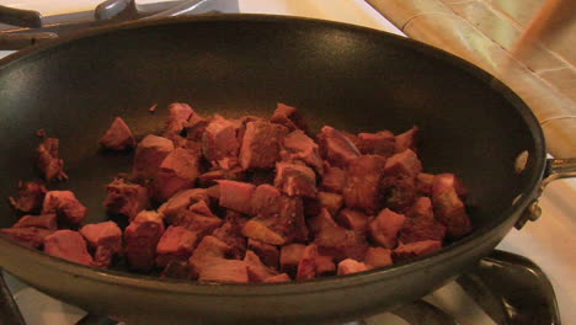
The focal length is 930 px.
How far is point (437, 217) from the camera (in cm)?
47.3
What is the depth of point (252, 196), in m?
0.47
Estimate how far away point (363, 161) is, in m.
0.49
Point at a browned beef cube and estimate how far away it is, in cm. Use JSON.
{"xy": [449, 209], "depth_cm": 46.4}
